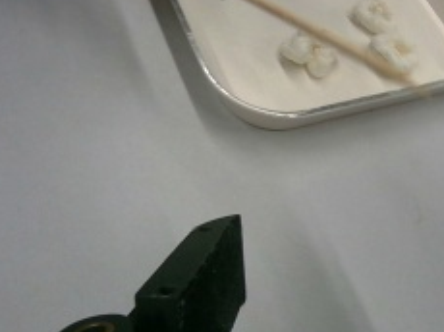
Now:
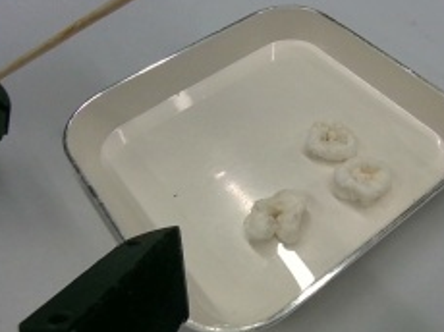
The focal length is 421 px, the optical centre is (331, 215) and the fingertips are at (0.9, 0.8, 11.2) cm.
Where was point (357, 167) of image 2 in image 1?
[393, 41]
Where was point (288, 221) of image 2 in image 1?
[324, 54]
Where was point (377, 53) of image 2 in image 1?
out of view
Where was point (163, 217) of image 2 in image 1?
[204, 13]
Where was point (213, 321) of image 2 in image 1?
[230, 93]
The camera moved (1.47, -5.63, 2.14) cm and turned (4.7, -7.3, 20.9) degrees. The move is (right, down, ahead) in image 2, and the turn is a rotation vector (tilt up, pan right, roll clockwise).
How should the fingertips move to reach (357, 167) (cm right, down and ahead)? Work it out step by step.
Match in image 1: (393, 41)
Lens distortion: small
With the camera's turn undone = (393, 41) rotated by (-4.7, 7.3, -20.9) degrees = (385, 57)
Shift in y = 57 - 167 = -110 px
Pixels from centre = 57 - 215 = -158 px
Depth = (focal length * move down - pixels from centre * move ahead) / shift = (421 * (-5.63) - (-158) * 2.14) / (-110) = (-2370.23 - (-338.12)) / (-110) = -2032.11 / (-110) = 18.5 cm
Right of the camera = (x - centre x) * depth / focal length = (357 - 331) * 18.5 / 421 = 1.1 cm
Down from the camera = (y - centre y) * depth / focal length = (167 - 215) * 18.5 / 421 = -2.1 cm
From the fingertips = (right, down, depth) - fingertips = (1.1, -2.1, 18.5) - (0.9, 0.8, 11.2) = (0.2, -2.9, 7.3) cm
Would the fingertips close on that exact spot? no
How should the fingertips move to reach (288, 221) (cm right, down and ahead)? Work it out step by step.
Match in image 1: (324, 54)
Lens distortion: small
With the camera's turn undone = (324, 54) rotated by (-4.7, 7.3, -20.9) degrees = (327, 95)
Shift in y = 95 - 221 = -126 px
Pixels from centre = 95 - 215 = -120 px
Depth = (focal length * move down - pixels from centre * move ahead) / shift = (421 * (-5.63) - (-120) * 2.14) / (-126) = (-2370.23 - (-256.8)) / (-126) = -2113.43 / (-126) = 16.8 cm
Right of the camera = (x - centre x) * depth / focal length = (288 - 331) * 16.8 / 421 = -1.7 cm
Down from the camera = (y - centre y) * depth / focal length = (221 - 215) * 16.8 / 421 = 0.2 cm
From the fingertips = (right, down, depth) - fingertips = (-1.7, 0.2, 16.8) - (0.9, 0.8, 11.2) = (-2.6, -0.6, 5.6) cm
Would the fingertips close on that exact spot? no
